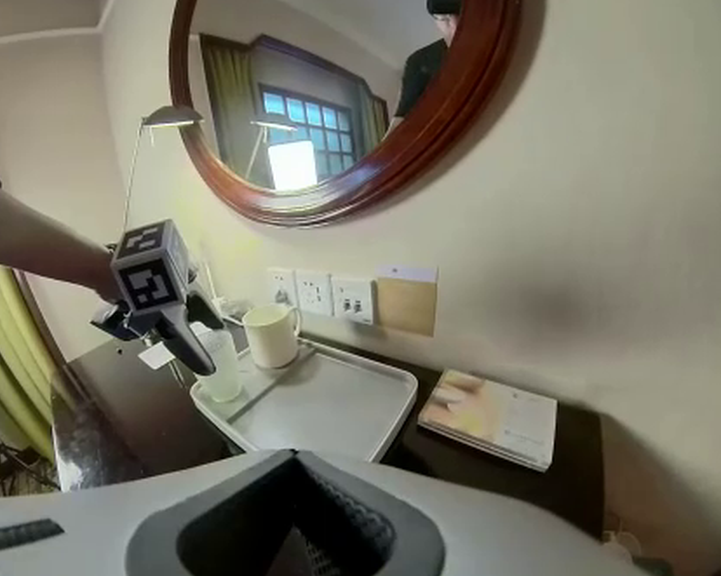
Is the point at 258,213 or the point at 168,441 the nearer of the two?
the point at 168,441

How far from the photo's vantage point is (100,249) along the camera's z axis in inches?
8.10

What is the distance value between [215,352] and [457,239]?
38.5cm

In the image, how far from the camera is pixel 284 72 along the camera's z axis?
0.39m

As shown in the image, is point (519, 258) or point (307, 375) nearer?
point (519, 258)

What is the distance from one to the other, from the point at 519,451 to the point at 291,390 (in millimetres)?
328

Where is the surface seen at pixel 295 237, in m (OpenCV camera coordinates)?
(-0.131, -0.106, 0.527)

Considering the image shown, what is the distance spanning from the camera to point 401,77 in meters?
0.32

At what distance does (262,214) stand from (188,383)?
1.238 ft

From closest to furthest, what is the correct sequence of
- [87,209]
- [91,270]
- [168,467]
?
[91,270] → [168,467] → [87,209]

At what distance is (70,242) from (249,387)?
33.1 centimetres

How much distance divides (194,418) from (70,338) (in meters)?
1.14

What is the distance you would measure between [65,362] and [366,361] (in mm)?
1411

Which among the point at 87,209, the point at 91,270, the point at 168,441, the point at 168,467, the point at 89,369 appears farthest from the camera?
the point at 87,209

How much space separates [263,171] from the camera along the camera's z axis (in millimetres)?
493

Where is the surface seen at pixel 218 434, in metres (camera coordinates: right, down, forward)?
(-0.200, 0.216, 0.309)

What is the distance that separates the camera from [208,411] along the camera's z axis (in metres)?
0.32

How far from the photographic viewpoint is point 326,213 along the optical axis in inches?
17.37

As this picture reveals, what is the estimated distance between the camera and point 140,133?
0.38m

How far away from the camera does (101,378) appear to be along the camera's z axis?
40.4cm

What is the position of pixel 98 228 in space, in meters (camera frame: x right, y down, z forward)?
(-1.199, -0.322, 0.841)

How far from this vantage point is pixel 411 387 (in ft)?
1.25
